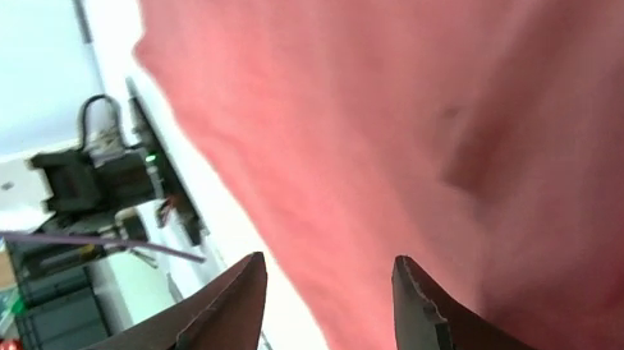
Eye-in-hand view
- L/R offset from the gripper to the cloth at x=496, y=88: right 1.7 in
- TCP approach offset of the cloth at x=496, y=88: 0.9 in
